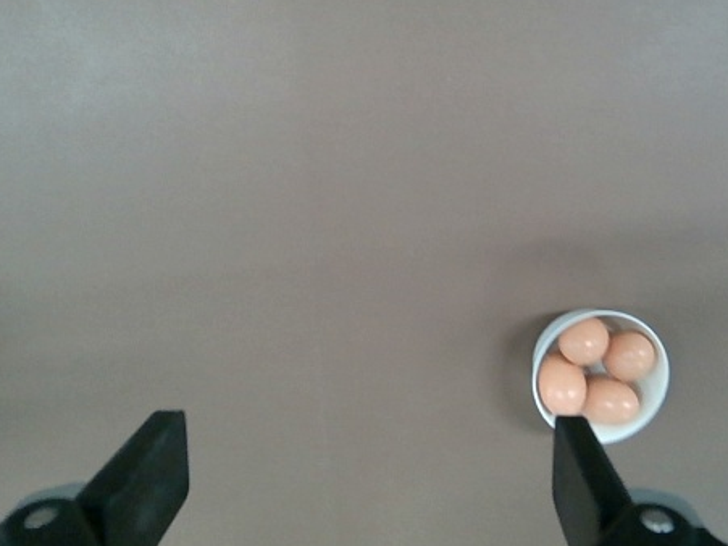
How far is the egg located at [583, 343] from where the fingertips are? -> I'd put it at 39.3 cm.
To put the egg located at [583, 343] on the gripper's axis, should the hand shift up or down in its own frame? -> It's down.
